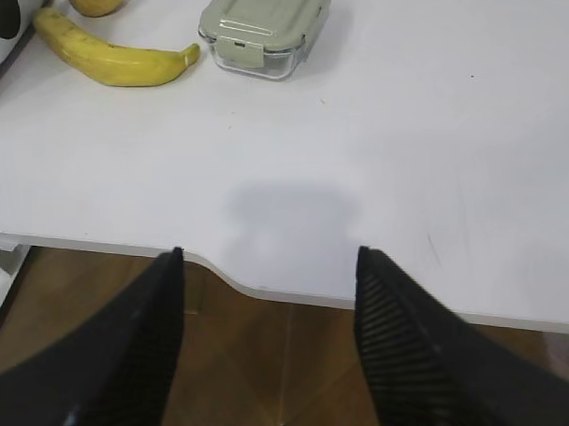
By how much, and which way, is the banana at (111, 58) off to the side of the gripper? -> 14.0 cm left
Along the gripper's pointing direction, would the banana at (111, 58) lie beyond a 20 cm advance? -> Yes
